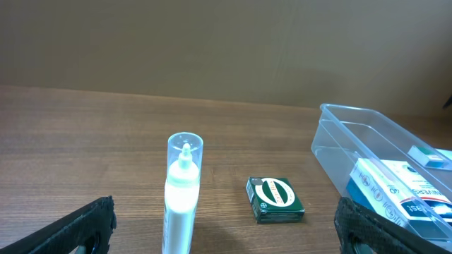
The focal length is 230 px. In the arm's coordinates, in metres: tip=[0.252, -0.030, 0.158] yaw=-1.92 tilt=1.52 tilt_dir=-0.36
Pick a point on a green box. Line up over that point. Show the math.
Green box: pixel (277, 205)
Where the gripper would land: below the picture
Error right in the picture ≈ 0.092 m
Error up in the picture ≈ 0.146 m
Picture right, in the arm's axes = (cos(yaw), sin(yaw)) = (cos(-1.92), sin(-1.92)) = (-0.342, -0.940)
Picture up, in the arm's axes = (-sin(yaw), cos(yaw)) = (0.940, -0.342)
Move = error right × picture right + error up × picture up = 0.092 × (-0.342, -0.940) + 0.146 × (0.940, -0.342) = (0.106, -0.136) m
New position = tip + move = (0.252, -0.030) + (0.106, -0.136) = (0.358, -0.166) m
Distance to move = √(0.106² + (-0.136)²) = 0.172 m
Already lined up (within 0.02 m)? 0.172 ≥ 0.02, so no
